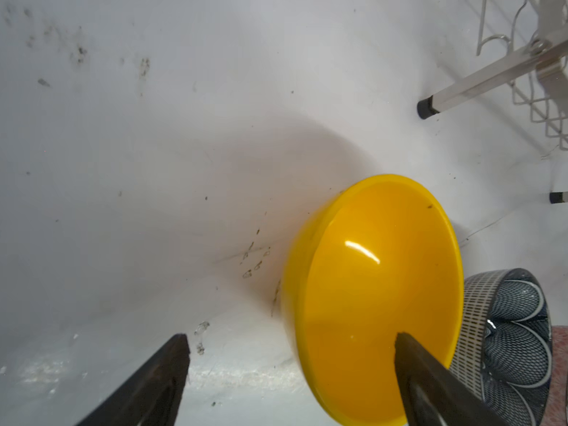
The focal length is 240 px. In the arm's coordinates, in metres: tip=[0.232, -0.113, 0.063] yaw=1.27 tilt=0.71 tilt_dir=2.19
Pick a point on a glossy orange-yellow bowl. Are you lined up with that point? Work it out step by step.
Glossy orange-yellow bowl: at (373, 293)
Going straight down, the gripper lands at: (290, 352)
Gap right in the image ≈ 0.086 m
Gap up in the image ≈ 0.004 m
Image right, in the arm's axes = (cos(yaw), sin(yaw)) = (cos(1.27), sin(1.27)) = (0.296, 0.955)
Image up, in the arm's axes = (-sin(yaw), cos(yaw)) = (-0.955, 0.296)
Move = gap right × image right + gap up × image up = 0.086 × (0.296, 0.955) + 0.004 × (-0.955, 0.296) = (0.022, 0.083) m
Goal = tip + move = (0.232, -0.113) + (0.022, 0.083) = (0.254, -0.030) m
Length of the move = √(0.022² + 0.083²) = 0.086 m
Lined up (within 0.02 m)? 0.086 ≥ 0.02, so no
